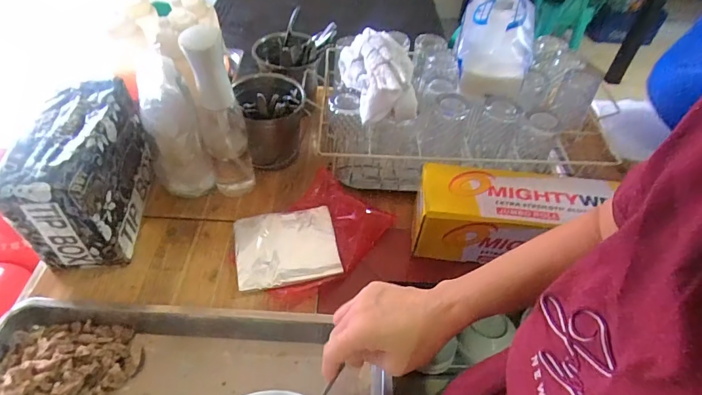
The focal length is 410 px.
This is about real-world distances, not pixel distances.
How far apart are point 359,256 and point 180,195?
319mm

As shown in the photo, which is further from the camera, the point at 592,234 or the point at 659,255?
the point at 592,234

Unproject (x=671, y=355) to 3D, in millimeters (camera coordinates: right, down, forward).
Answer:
(151, 75, 191)

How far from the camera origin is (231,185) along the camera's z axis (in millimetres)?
711

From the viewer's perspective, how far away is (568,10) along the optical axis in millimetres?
2172

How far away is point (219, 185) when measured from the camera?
0.703 metres

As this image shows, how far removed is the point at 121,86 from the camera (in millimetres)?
616

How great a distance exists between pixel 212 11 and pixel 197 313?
23.15 inches

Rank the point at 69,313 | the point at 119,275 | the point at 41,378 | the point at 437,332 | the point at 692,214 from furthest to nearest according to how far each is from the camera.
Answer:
the point at 119,275 > the point at 69,313 > the point at 41,378 > the point at 437,332 > the point at 692,214

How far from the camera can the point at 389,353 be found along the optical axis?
35.5cm

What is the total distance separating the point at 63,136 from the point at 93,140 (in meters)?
0.038

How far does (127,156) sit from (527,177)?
614mm

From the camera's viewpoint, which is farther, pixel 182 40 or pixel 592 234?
pixel 182 40

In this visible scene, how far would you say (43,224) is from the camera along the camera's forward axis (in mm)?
505

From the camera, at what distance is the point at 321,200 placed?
0.685m

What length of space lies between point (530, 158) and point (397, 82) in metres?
0.274

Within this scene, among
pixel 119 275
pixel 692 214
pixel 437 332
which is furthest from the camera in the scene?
pixel 119 275

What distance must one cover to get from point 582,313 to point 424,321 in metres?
0.143

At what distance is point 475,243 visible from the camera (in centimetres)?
60.8

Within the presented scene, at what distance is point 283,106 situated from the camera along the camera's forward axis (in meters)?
0.645

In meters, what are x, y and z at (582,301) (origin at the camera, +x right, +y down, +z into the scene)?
(0.140, 0.063, 0.246)

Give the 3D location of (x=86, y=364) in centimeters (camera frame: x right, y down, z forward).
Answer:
(-31.3, 19.8, 48.3)
